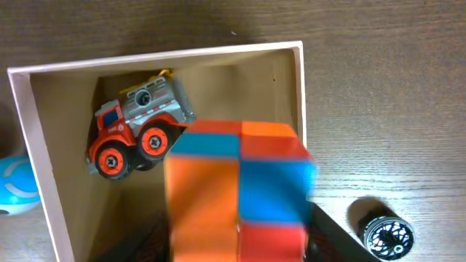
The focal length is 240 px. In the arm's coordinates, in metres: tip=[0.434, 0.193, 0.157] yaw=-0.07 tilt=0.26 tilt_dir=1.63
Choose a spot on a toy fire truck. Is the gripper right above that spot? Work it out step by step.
Toy fire truck: pixel (141, 124)
Going straight down, the gripper lands at: (230, 216)
Gap right in the picture: about -0.081 m
Gap up in the picture: about 0.020 m
Picture right, in the arm's axes = (cos(yaw), sin(yaw)) = (cos(-0.07), sin(-0.07)) = (0.998, -0.070)
Picture up, in the arm's axes = (-sin(yaw), cos(yaw)) = (0.070, 0.998)
Move = gap right * picture right + gap up * picture up = -0.081 * (0.998, -0.070) + 0.020 * (0.070, 0.998) = (-0.079, 0.026) m
Target = tip + move = (0.434, 0.193) + (-0.079, 0.026) = (0.355, 0.219) m
Distance to move = sqrt((-0.079)^2 + 0.026^2) = 0.083 m
Lined up (within 0.02 m)? 0.083 >= 0.02, so no
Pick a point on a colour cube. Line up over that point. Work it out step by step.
Colour cube: pixel (242, 168)
Going straight down, the gripper lands at: (230, 216)
Gap right in the picture: about 0.004 m
Gap up in the picture: about 0.026 m
Picture right, in the arm's axes = (cos(yaw), sin(yaw)) = (cos(-0.07), sin(-0.07)) = (0.998, -0.070)
Picture up, in the arm's axes = (-sin(yaw), cos(yaw)) = (0.070, 0.998)
Move = gap right * picture right + gap up * picture up = 0.004 * (0.998, -0.070) + 0.026 * (0.070, 0.998) = (0.006, 0.026) m
Target = tip + move = (0.434, 0.193) + (0.006, 0.026) = (0.440, 0.219) m
Distance to move = sqrt(0.006^2 + 0.026^2) = 0.027 m
Lined up before moving (within 0.02 m)? 0.027 >= 0.02, so no
